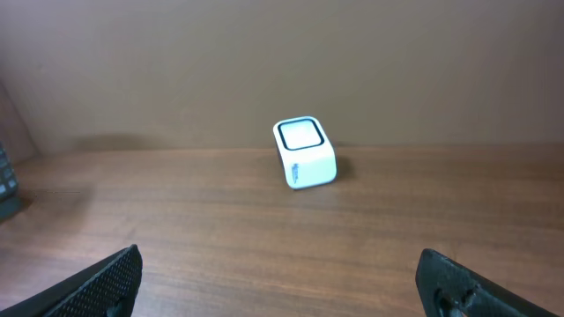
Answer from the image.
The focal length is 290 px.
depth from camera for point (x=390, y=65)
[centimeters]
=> Roughly 53.2 cm.
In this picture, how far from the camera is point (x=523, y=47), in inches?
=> Roughly 18.3 in.
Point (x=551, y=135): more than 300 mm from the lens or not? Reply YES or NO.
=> YES
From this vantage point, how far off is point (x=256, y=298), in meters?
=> Approximately 0.308 m.
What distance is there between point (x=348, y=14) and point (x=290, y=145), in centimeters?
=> About 25.9 cm apart.
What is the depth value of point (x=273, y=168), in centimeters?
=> The depth is 58.4 cm.
